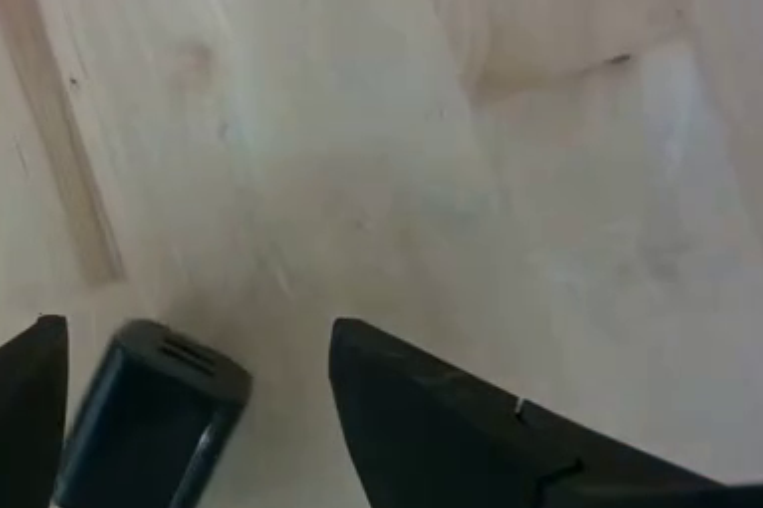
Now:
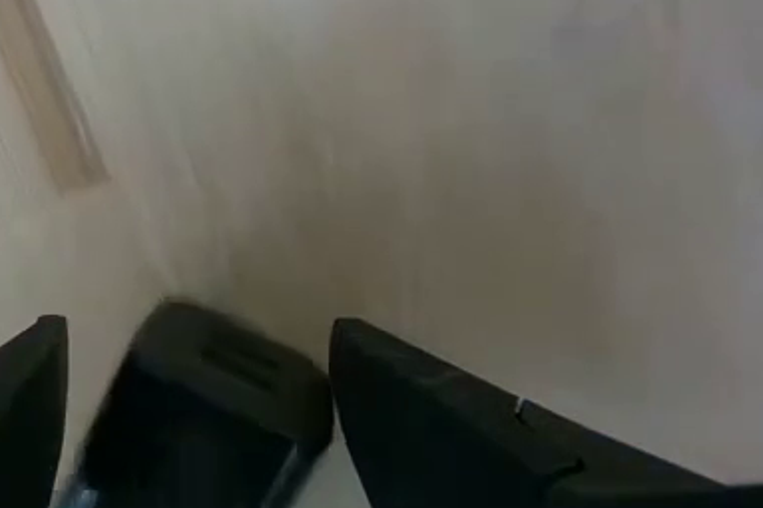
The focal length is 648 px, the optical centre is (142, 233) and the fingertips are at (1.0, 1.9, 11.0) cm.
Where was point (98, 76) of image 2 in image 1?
[127, 212]
